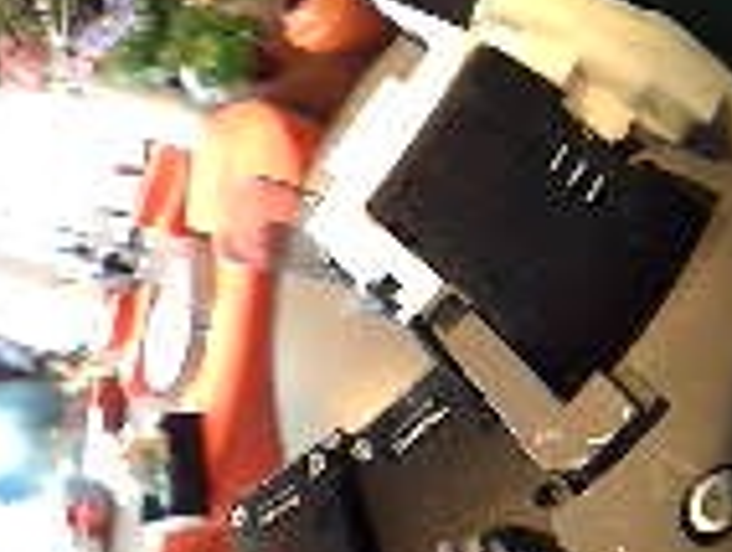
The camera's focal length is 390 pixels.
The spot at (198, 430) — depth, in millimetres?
about 1242 mm

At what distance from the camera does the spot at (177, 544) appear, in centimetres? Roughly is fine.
about 136 cm

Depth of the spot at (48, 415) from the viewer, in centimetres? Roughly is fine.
about 29 cm

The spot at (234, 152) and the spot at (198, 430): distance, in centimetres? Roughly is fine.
about 158 cm

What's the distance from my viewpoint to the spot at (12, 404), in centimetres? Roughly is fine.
about 27 cm

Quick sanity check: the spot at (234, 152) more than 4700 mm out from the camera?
no

